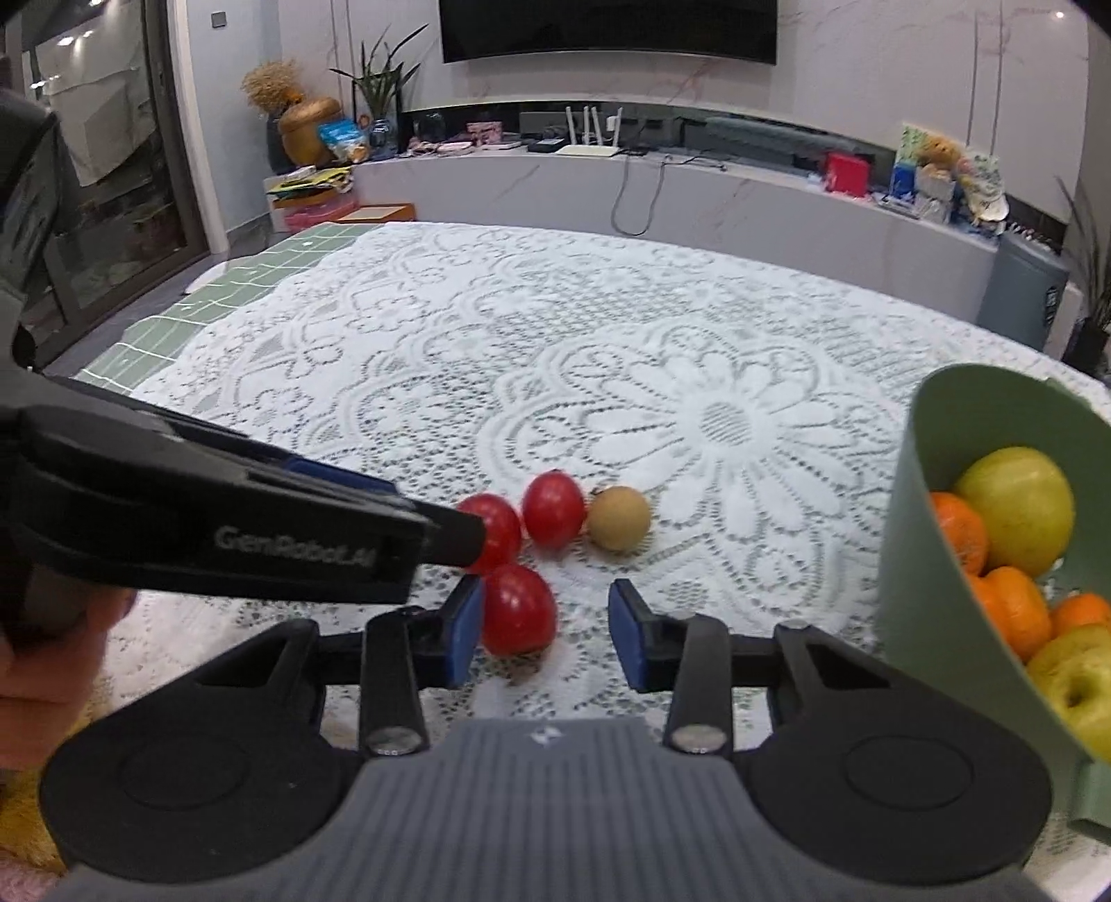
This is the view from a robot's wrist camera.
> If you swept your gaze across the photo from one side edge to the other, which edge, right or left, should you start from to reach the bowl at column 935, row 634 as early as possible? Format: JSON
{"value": "right"}
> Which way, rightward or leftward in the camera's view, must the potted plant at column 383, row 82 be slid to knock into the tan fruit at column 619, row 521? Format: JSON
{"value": "rightward"}
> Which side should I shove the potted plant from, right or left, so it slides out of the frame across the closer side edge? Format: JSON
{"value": "right"}
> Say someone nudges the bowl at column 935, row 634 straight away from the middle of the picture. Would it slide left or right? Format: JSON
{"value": "right"}
